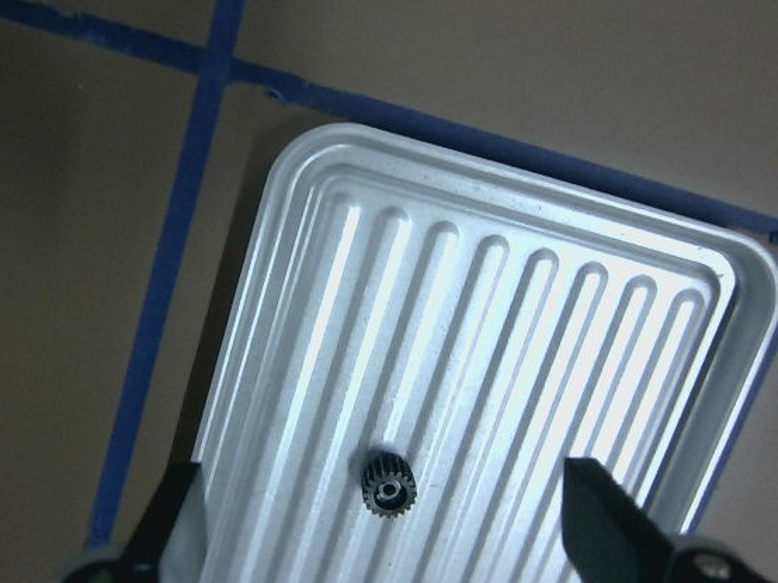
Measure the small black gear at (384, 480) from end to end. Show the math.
True span ≈ 2.3 cm
Edges: (374, 458), (401, 514)
Span in pixels = √((401 - 374)² + (514 - 458)²) = 62 px
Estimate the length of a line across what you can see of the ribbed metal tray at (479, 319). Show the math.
True span ≈ 20.3 cm
Edges: (225, 337), (715, 473)
Span in pixels = √((715 - 225)² + (473 - 337)²) = 509 px
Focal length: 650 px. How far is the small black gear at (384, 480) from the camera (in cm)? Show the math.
Distance from the camera = focal length · true span / span in pixels = 650 · 2.3 / 62 = 24.1 cm
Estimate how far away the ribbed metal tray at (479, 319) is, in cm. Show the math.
Distance from the camera = focal length · true span / span in pixels = 650 · 20.3 / 509 = 25.9 cm
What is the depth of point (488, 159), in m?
0.243
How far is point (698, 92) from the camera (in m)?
0.239
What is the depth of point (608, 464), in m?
0.268
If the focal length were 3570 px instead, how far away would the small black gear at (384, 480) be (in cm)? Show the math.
Distance from the camera = focal length · true span / span in pixels = 3570 · 2.3 / 62 = 132.4 cm
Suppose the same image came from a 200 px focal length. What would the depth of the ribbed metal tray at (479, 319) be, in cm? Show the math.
Distance from the camera = focal length · true span / span in pixels = 200 · 20.3 / 509 = 8.0 cm
